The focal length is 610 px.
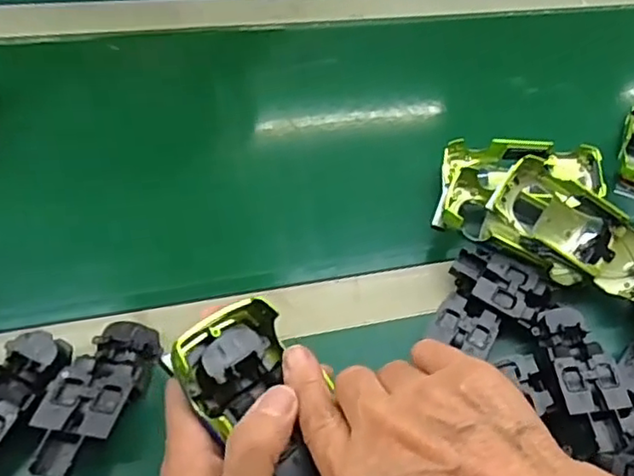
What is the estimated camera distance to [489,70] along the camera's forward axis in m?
0.601

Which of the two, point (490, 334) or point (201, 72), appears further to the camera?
point (201, 72)

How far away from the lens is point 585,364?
37.2cm

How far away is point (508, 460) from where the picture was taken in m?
0.204

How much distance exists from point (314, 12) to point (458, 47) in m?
0.154

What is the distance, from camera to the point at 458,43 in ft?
1.994

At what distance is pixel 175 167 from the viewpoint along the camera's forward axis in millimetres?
623

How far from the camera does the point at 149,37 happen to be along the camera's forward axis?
24.62 inches

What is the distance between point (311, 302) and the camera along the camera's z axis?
0.447m

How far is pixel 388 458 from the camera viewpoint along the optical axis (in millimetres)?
218

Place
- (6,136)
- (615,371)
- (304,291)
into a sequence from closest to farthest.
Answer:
(615,371)
(304,291)
(6,136)

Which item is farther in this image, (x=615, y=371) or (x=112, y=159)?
(x=112, y=159)

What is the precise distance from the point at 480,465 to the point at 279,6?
0.546 meters

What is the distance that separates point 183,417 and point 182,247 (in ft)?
1.119

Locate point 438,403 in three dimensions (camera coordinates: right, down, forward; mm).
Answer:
(46, 61, 223)

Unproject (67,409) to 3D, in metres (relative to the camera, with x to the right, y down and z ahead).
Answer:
(-0.137, 0.098, 0.390)

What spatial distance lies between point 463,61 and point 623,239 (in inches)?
10.65

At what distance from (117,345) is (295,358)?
0.174 metres

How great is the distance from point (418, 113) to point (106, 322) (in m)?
0.312

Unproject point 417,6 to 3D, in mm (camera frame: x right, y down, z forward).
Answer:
(110, -248, 641)

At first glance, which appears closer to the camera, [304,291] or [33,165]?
[304,291]

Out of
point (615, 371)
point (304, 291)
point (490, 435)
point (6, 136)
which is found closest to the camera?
point (490, 435)

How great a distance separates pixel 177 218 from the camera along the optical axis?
617mm
